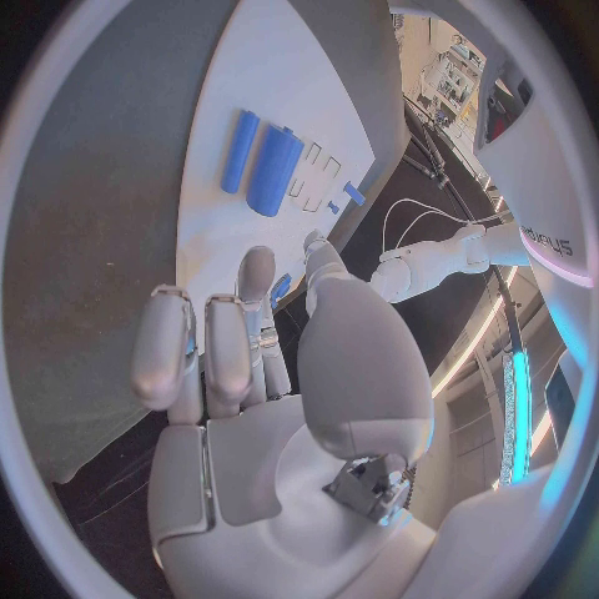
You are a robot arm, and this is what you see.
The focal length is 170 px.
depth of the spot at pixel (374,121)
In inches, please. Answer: It's about 8.5 inches away.
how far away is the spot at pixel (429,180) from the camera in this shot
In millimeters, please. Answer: Approximately 520 millimeters.
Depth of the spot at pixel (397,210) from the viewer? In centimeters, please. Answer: It's roughly 63.0 centimeters from the lens.
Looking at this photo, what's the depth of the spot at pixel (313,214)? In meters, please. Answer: Around 0.282 meters.
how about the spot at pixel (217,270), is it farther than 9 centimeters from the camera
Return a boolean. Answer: true
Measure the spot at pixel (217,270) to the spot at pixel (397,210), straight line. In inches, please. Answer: Just about 30.0 inches.
